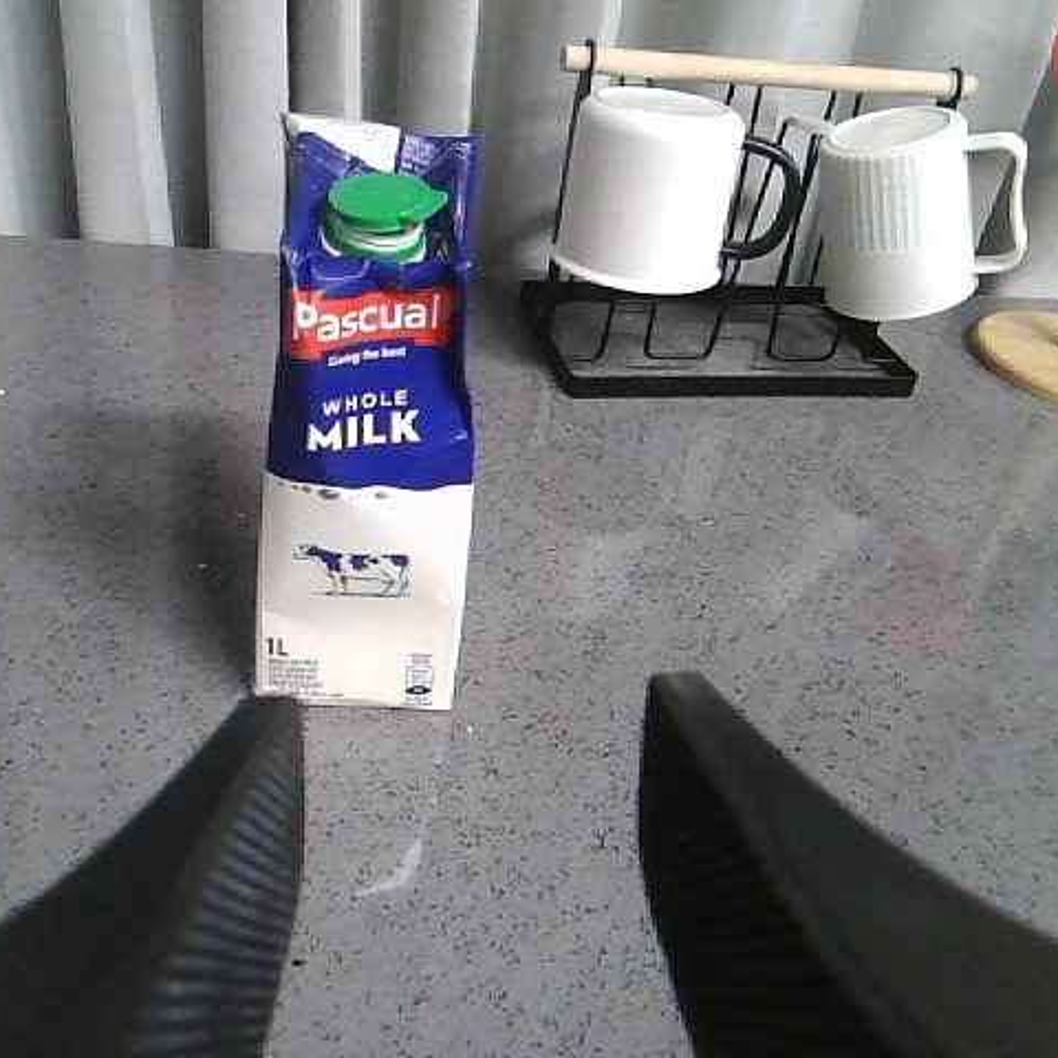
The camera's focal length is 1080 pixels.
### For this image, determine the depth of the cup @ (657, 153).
approx. 53.7 cm

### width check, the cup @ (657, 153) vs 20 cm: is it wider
no

